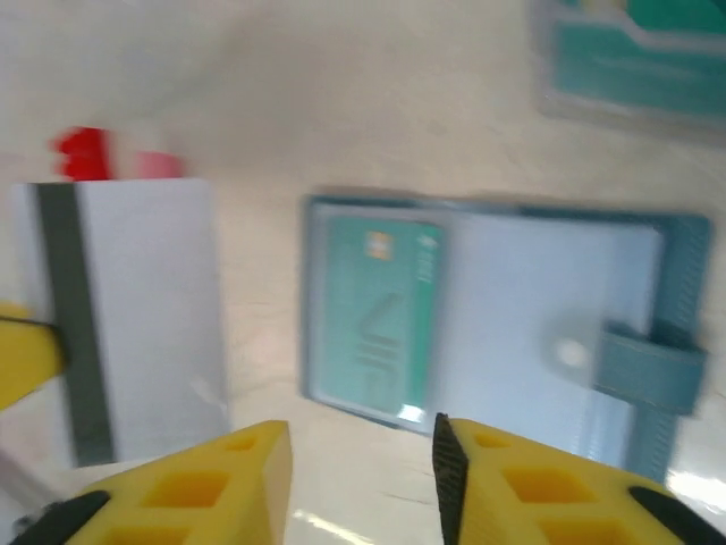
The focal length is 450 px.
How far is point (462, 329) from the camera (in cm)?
17.7
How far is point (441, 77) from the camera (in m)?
0.18
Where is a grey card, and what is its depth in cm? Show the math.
Location: (137, 319)
Endpoints: (53, 325), (221, 307)
Apparent size = √((221 − 53)² + (325 − 307)²) = 169 px
Physical size ≈ 4.9 cm
Depth = focal length × physical size / apparent size = 450 × 4.9 / 169 = 13.0 cm
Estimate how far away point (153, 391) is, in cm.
13.2
